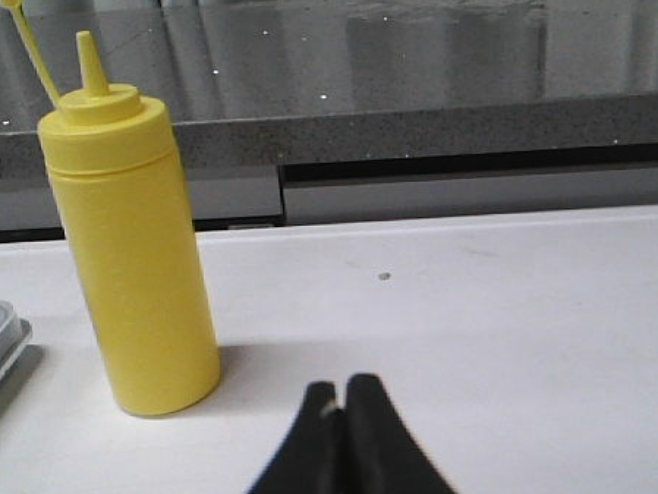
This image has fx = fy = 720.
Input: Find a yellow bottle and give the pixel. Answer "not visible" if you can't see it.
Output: (131, 266)
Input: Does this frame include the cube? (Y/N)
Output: N
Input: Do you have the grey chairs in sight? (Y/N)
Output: N
